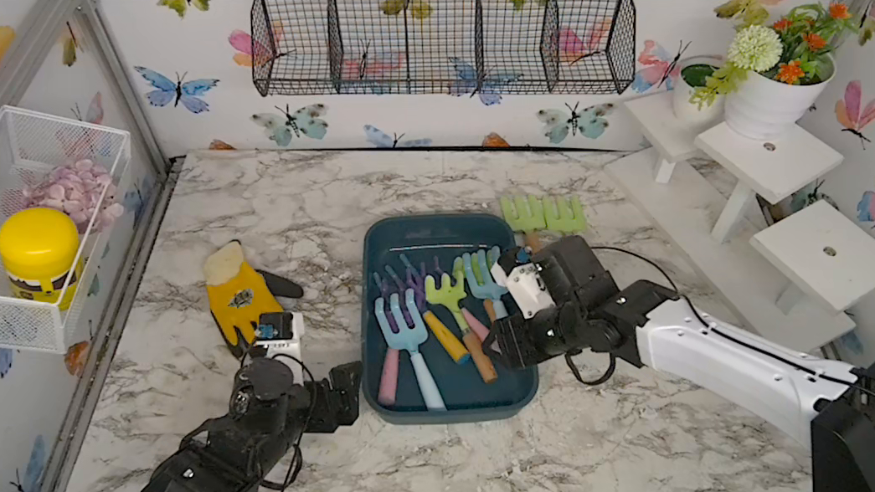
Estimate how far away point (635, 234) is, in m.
1.129
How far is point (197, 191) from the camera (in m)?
1.192
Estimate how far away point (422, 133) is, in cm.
126.2
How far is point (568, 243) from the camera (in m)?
0.694
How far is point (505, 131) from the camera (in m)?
1.253
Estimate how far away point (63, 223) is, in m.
0.667
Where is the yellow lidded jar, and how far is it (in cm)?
(38, 244), 64.5 cm
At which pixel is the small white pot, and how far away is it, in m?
(706, 113), 1.024 m
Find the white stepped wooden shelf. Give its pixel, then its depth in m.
(792, 272), 0.882 m
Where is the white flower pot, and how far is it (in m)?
(766, 106), 0.894 m
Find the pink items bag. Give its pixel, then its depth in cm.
(84, 191), 70.5 cm
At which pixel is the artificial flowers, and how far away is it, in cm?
(799, 48), 84.3 cm
